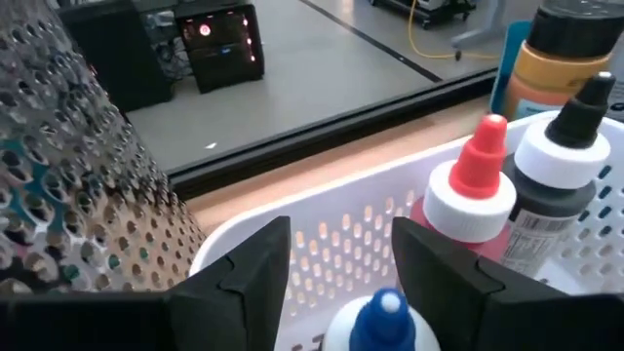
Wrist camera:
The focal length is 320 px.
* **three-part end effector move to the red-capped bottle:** right by 0.036 metres; up by 0.012 metres; back by 0.007 metres
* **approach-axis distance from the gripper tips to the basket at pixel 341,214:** 0.027 metres
